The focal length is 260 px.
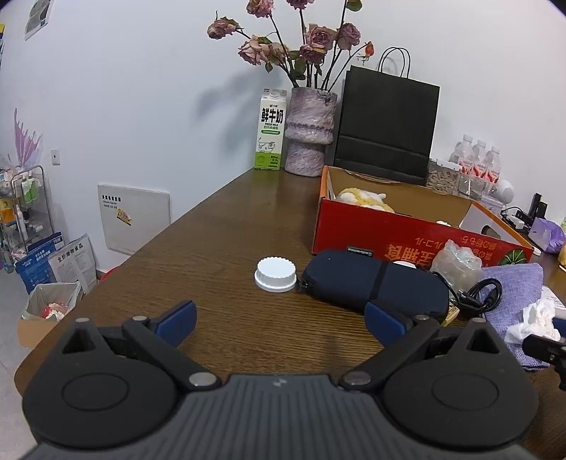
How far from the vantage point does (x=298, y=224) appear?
0.41 m

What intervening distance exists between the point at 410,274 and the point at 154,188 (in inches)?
39.45

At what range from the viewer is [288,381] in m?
0.06

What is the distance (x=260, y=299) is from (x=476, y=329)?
19.2 centimetres

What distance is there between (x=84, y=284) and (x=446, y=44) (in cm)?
191.3

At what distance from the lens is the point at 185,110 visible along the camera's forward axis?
0.82 metres

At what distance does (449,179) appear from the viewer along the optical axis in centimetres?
63.9

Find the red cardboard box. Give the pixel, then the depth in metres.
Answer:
(407, 240), 0.287 metres

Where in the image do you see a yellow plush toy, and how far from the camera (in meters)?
(364,198), 0.382 meters

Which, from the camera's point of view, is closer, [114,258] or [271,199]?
[271,199]

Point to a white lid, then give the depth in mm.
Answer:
(275, 274), 253 mm

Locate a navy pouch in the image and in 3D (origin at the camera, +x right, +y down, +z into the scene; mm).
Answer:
[375,283], at (84, 41, 222)

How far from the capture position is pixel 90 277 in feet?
3.86

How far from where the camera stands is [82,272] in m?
1.12

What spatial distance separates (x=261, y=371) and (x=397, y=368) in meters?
0.13

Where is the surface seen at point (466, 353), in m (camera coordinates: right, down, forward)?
(0.058, 0.036, 0.061)

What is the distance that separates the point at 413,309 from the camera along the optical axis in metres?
0.20

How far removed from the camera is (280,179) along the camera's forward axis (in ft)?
2.14

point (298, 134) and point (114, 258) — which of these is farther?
point (114, 258)

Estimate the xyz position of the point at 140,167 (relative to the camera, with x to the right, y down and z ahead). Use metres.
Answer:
(-0.572, -0.284, 0.942)

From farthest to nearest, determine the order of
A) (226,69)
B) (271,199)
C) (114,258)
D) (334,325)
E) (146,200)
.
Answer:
(114,258), (146,200), (226,69), (271,199), (334,325)
